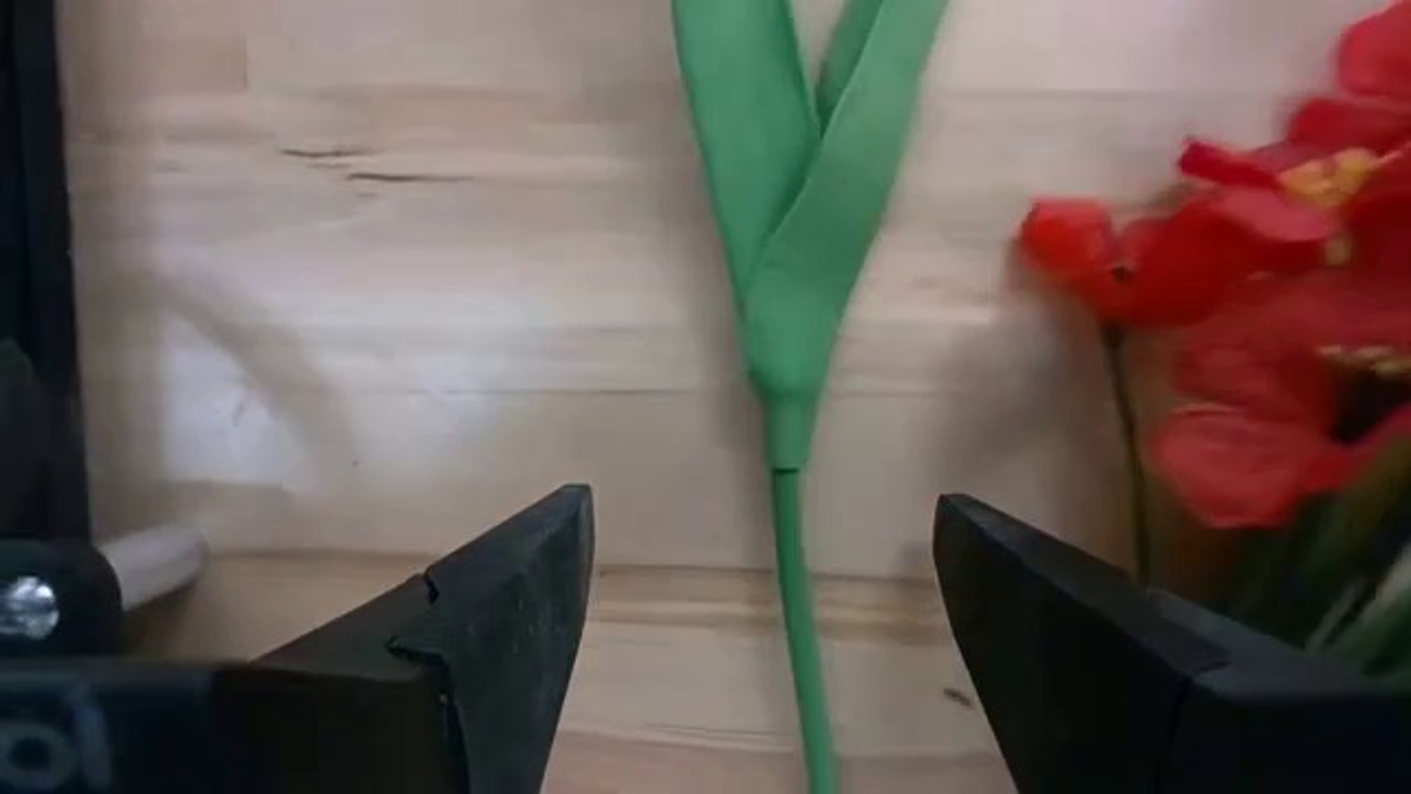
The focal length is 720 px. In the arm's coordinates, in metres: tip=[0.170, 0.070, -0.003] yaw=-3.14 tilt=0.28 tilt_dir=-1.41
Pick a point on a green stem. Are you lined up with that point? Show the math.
Green stem: pixel (792, 578)
Spot straight below the gripper: (775, 524)
Offset right in the image ≈ 0.002 m
Offset up in the image ≈ -0.009 m
Image right, in the arm's axes = (cos(yaw), sin(yaw)) = (cos(-3.14), sin(-3.14)) = (-1.000, -0.002)
Image up, in the arm's axes = (-sin(yaw), cos(yaw)) = (0.002, -1.000)
Move = offset right · image right + offset up · image up = 0.002 · (-1.000, -0.002) + (-0.009) · (0.002, -1.000) = (-0.002, 0.009) m
Target = tip + move = (0.170, 0.070) + (-0.002, 0.009) = (0.168, 0.079) m
Length of the move = √((-0.002)² + 0.009²) = 0.009 m
Lined up (within 0.02 m)? 0.009 < 0.02, so yes
